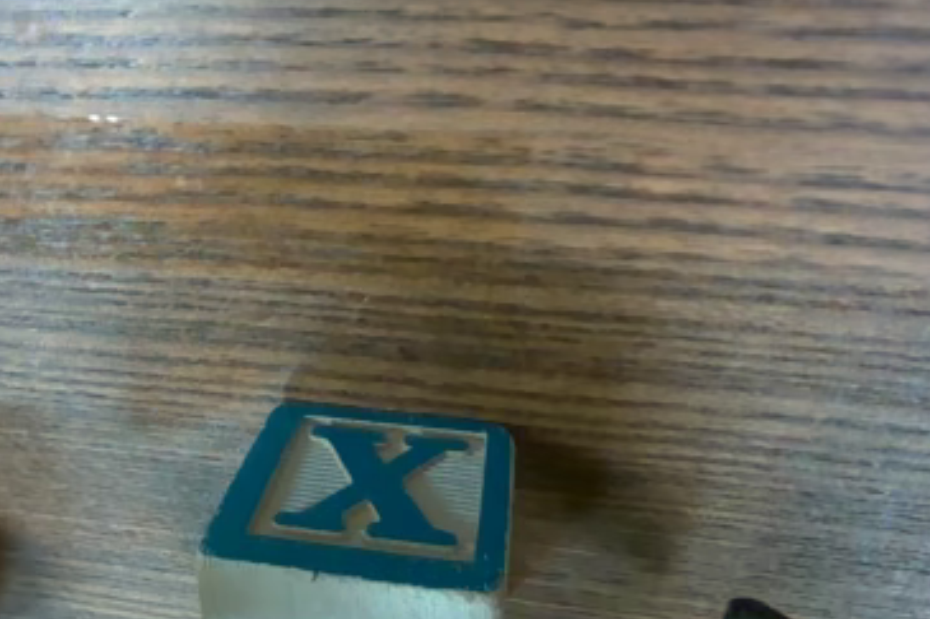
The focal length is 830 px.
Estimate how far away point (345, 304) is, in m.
0.096
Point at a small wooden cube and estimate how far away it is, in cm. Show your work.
Position in the image: (352, 566)
Opposite edges: (201, 586), (498, 609)
Span in the image = sqrt((498 - 201)^2 + (609 - 586)^2) = 298 px
True span: about 2.9 cm
Distance = focal length * true span / span in the image = 830 * 2.9 / 298 = 8.1 cm
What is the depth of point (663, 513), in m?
0.100
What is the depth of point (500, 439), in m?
0.096
